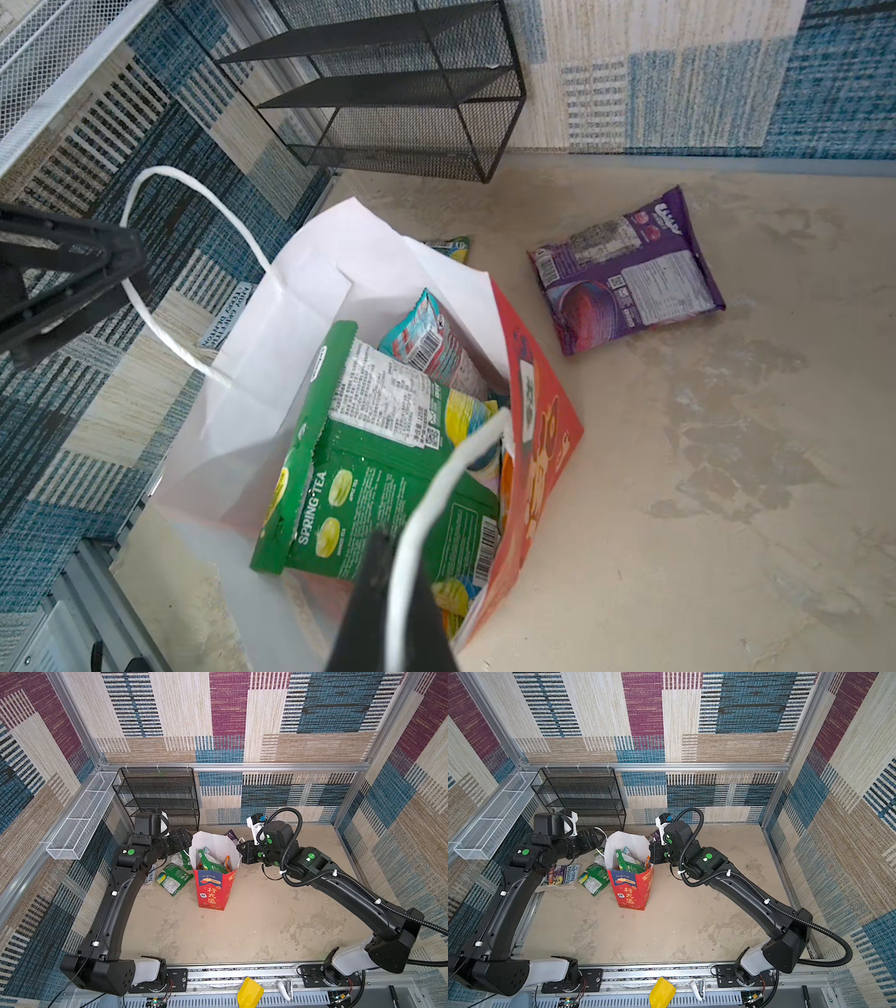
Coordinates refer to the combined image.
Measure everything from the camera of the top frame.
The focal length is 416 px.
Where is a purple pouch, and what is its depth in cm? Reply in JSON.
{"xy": [624, 269], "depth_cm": 40.6}
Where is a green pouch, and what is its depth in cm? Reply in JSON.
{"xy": [367, 468], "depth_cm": 23.6}
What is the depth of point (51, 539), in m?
0.593
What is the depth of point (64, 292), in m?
0.181
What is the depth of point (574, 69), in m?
0.472
